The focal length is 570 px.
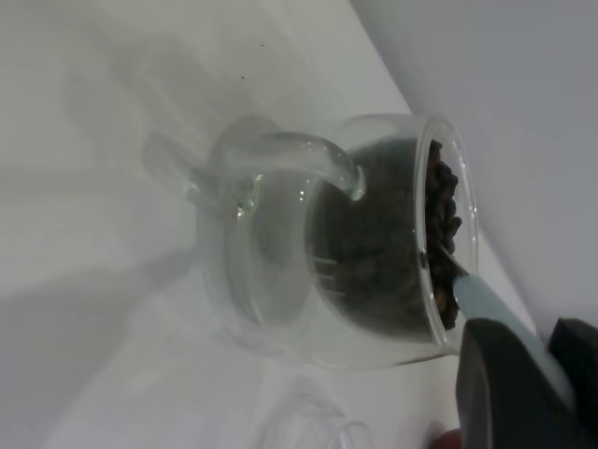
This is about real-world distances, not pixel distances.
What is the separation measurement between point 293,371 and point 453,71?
27.8 centimetres

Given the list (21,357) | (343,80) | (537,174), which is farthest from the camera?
(537,174)

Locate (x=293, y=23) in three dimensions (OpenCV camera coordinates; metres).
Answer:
(-0.006, -0.101, 0.280)

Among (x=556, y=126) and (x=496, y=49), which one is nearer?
(x=496, y=49)

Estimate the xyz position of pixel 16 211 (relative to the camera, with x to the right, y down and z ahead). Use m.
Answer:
(-0.071, -0.005, 0.141)

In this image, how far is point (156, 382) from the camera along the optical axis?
0.585 ft

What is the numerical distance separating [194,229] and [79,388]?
66mm

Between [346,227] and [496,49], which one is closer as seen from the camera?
[346,227]

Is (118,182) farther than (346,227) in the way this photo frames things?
No

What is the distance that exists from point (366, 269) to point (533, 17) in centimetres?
27.1

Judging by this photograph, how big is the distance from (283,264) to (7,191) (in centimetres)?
12.7

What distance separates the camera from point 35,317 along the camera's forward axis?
144 mm

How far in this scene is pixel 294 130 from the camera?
0.272m

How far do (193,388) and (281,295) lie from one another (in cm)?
6.3

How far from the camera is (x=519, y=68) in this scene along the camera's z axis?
1.383 ft

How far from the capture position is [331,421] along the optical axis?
278 millimetres

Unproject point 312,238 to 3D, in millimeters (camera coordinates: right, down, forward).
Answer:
(3, 2, 203)

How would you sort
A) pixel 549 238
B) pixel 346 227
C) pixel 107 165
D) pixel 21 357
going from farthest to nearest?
pixel 549 238 > pixel 346 227 > pixel 107 165 > pixel 21 357

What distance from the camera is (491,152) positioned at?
1.724 ft

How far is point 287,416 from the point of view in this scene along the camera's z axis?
24.4 centimetres

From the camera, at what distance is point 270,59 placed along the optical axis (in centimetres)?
25.7

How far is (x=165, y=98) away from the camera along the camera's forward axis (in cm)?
19.3

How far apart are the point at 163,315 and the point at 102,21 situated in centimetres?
9.1
